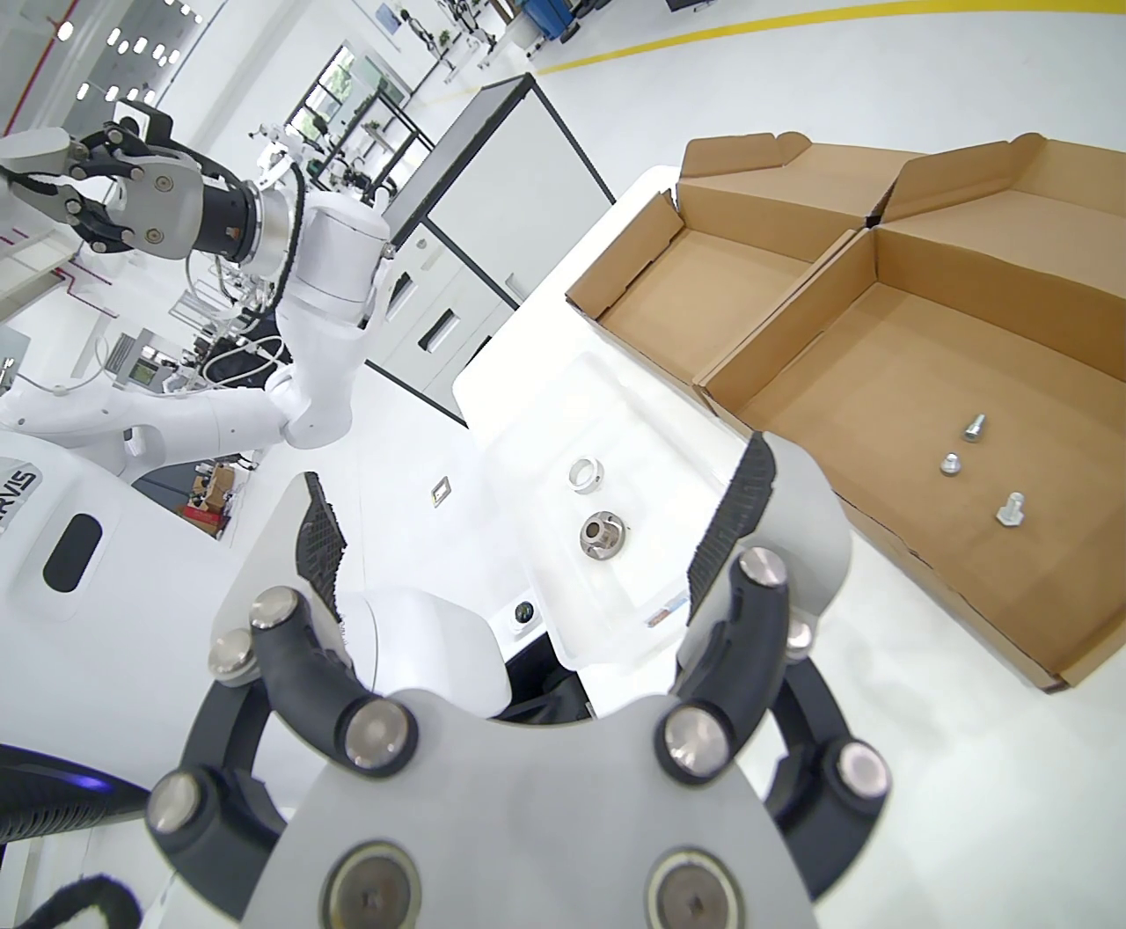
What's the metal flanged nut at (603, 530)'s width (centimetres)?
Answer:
5.0 cm.
